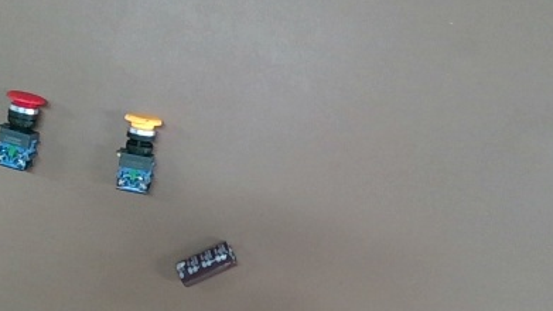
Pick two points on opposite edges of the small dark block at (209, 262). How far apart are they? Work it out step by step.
Real span: about 6.3 cm
Endpoints: (180, 275), (233, 252)
Span in the image = sqrt((233 - 180)^2 + (275 - 252)^2) = 58 px
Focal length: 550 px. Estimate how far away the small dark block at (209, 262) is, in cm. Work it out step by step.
Depth = focal length * real span / span in the image = 550 * 6.3 / 58 = 59.7 cm
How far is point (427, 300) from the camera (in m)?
0.629
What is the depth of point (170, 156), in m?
0.598
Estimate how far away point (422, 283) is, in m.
0.625
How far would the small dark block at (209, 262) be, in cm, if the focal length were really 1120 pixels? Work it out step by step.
Depth = focal length * real span / span in the image = 1120 * 6.3 / 58 = 121.7 cm
